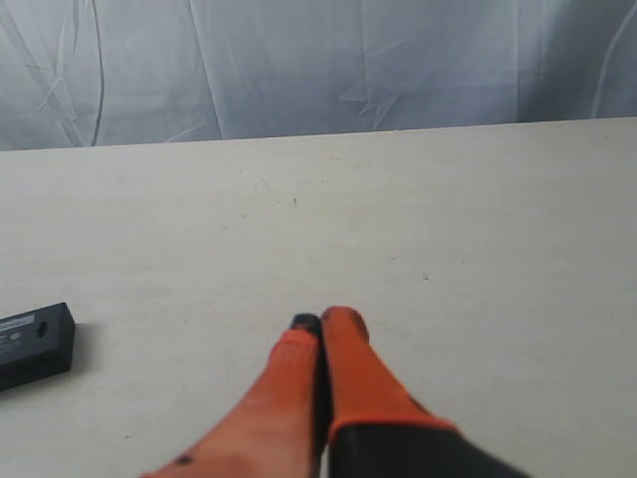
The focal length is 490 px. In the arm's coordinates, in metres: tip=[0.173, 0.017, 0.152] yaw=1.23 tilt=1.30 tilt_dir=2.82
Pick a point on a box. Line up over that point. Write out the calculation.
Box: at (30, 344)
Going straight down, the gripper lands: below the picture
Gap right in the picture ≈ -0.208 m
Gap up in the picture ≈ 0.153 m
Picture right, in the arm's axes = (cos(yaw), sin(yaw)) = (cos(1.23), sin(1.23)) = (0.334, 0.942)
Picture up, in the arm's axes = (-sin(yaw), cos(yaw)) = (-0.942, 0.334)
Move = gap right · picture right + gap up · picture up = -0.208 · (0.334, 0.942) + 0.153 · (-0.942, 0.334) = (-0.214, -0.145) m
New position = tip + move = (0.173, 0.017) + (-0.214, -0.145) = (-0.041, -0.128) m
Distance to move = √((-0.214)² + (-0.145)²) = 0.258 m
Lined up already (within 0.02 m)? 0.258 ≥ 0.02, so no
